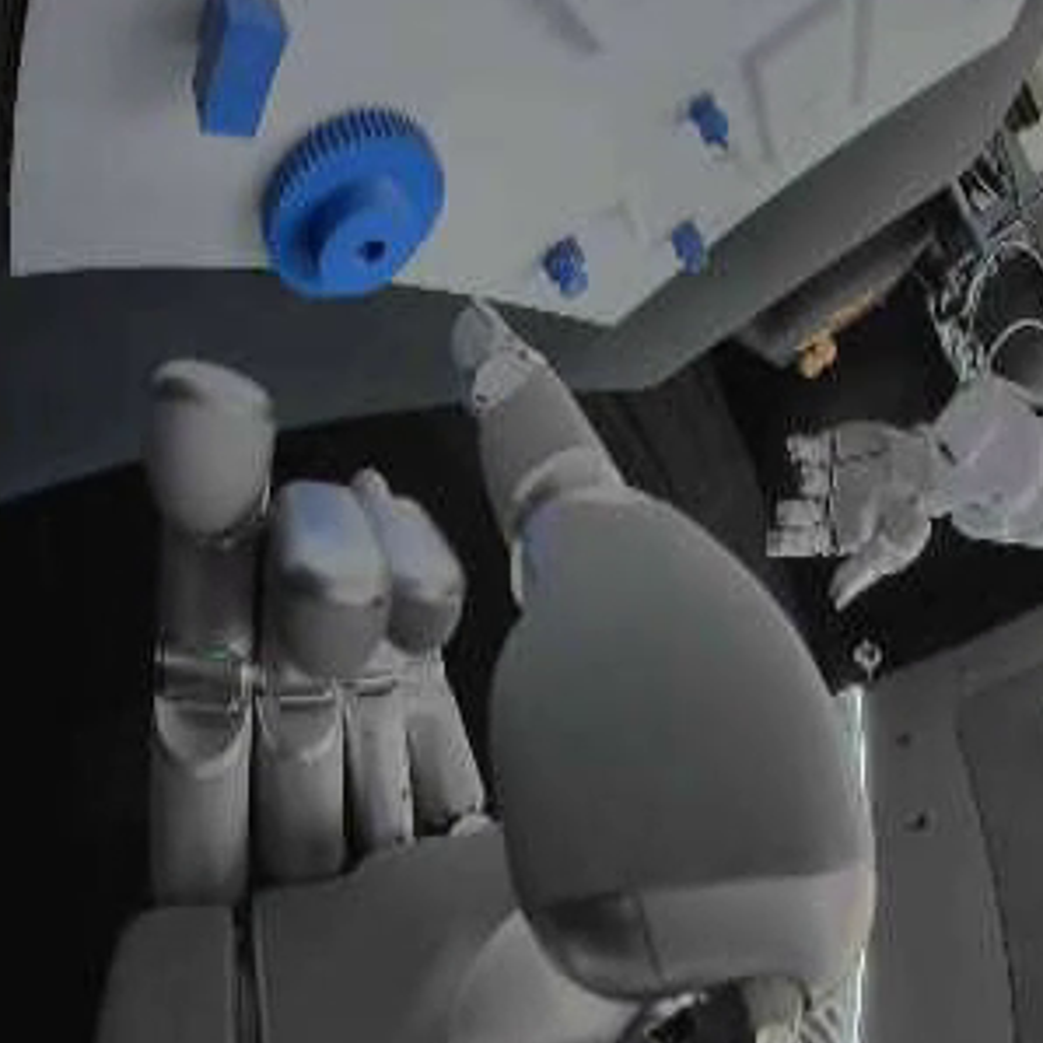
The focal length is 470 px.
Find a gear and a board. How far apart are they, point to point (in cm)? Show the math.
Gear: pixel (351, 201), depth ~ 11.8 cm
Board: pixel (505, 29), depth ~ 10.4 cm
Difference in the image plane ~ 5.9 cm
Depth difference = 11.8 - 10.4 = 1.4 cm
Total distance = sqrt(difference in the image plane**2 + depth difference**2) = sqrt(5.9**2 + 1.4**2) = 6.1 cm
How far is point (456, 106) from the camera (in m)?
0.123
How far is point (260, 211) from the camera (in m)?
0.121
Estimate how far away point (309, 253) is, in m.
0.132
